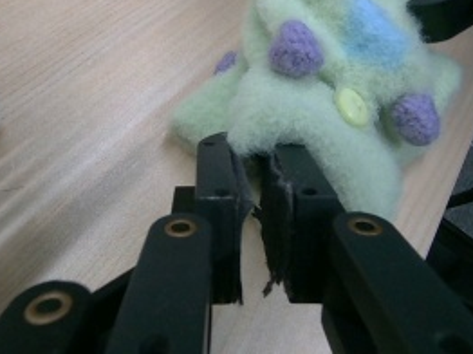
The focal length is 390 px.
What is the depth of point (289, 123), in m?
0.093
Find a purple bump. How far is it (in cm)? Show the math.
Location: (295, 49)
Endpoints: (296, 20), (296, 76)
Span in pixels = 76 - 20 = 56 px
Actual span ≈ 1.4 cm
Depth = focal length * actual span / span in pixels = 390 * 1.4 / 56 = 9.8 cm
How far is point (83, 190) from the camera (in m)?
0.122
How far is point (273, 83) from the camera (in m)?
0.097
